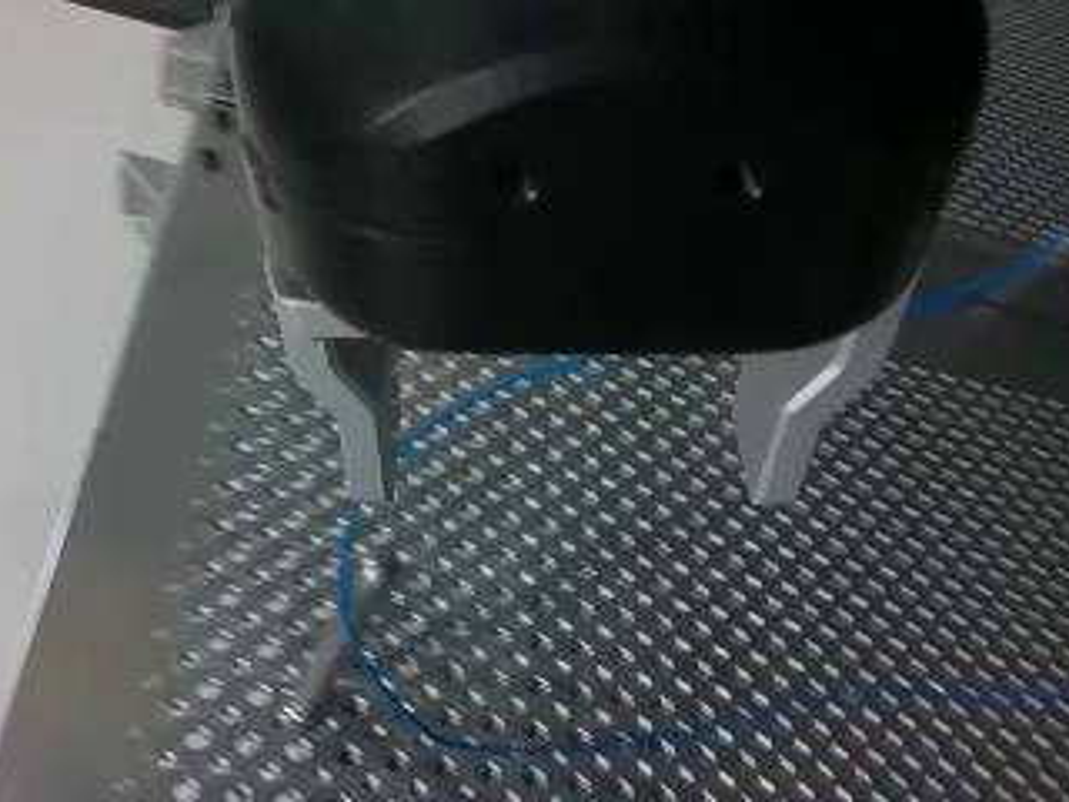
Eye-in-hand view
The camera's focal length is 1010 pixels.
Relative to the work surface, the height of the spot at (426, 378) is 0.0 cm.
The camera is 43.0 cm above the work surface.
